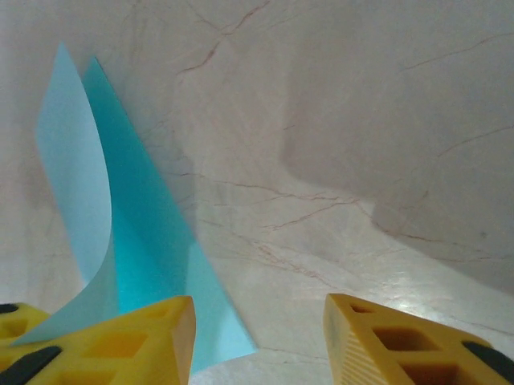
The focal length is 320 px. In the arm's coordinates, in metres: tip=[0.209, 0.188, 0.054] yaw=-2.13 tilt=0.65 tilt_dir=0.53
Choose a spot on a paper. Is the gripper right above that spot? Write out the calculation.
Paper: pixel (161, 261)
Going straight down, the gripper lands at: (320, 261)
Error right in the picture: about -0.102 m
Error up in the picture: about -0.021 m
Picture right, in the arm's axes = (cos(yaw), sin(yaw)) = (cos(-2.13), sin(-2.13)) = (-0.531, -0.848)
Picture up, in the arm's axes = (-sin(yaw), cos(yaw)) = (0.848, -0.531)
Move = error right * picture right + error up * picture up = -0.102 * (-0.531, -0.848) + (-0.021) * (0.848, -0.531) = (0.036, 0.098) m
New position = tip + move = (0.209, 0.188) + (0.036, 0.098) = (0.245, 0.286) m
Length of the move = sqrt(0.036^2 + 0.098^2) = 0.104 m
Lined up (within 0.02 m)? 0.104 >= 0.02, so no
